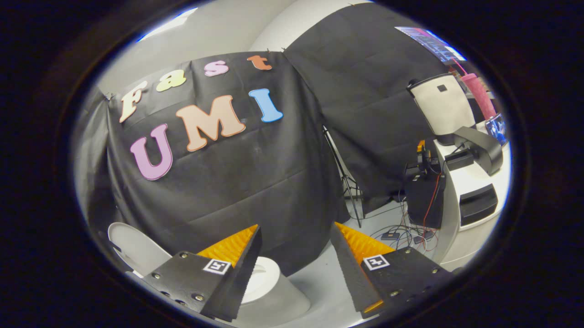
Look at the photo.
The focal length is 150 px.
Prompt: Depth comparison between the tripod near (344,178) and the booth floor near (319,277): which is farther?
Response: The tripod.

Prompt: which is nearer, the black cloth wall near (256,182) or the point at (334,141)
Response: The black cloth wall near (256,182).

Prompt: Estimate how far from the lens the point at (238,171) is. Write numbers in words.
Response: Thirty-one inches.

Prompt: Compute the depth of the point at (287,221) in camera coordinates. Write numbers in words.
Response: Thirty-three inches.

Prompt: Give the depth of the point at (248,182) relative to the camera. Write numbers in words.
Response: Thirty-one inches.

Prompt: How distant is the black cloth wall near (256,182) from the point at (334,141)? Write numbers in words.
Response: Twenty-six inches.

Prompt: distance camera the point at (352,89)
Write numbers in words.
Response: Thirty-five inches.

